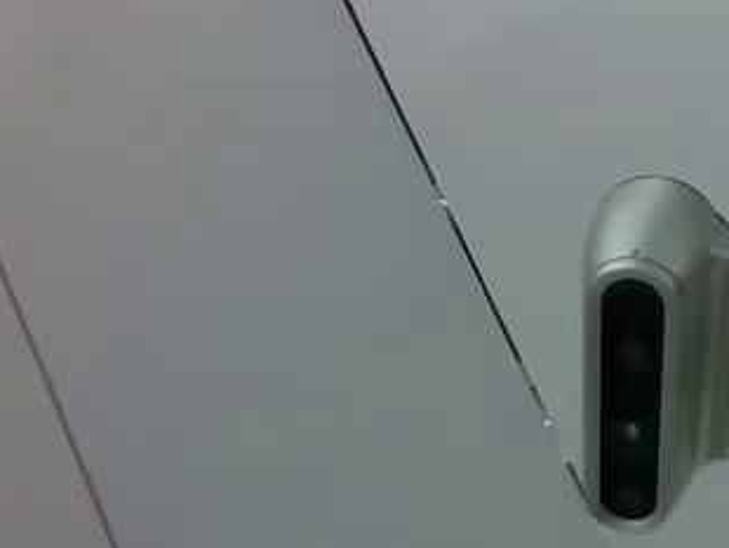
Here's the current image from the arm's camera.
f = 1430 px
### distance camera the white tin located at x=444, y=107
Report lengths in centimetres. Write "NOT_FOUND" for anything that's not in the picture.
NOT_FOUND

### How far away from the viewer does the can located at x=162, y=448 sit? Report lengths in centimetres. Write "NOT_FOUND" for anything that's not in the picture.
NOT_FOUND

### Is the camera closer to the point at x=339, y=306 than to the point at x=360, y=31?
yes

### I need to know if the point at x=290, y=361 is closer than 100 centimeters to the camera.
yes

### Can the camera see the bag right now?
no

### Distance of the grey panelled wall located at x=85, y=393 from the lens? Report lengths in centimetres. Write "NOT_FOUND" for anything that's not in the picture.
67.9 centimeters

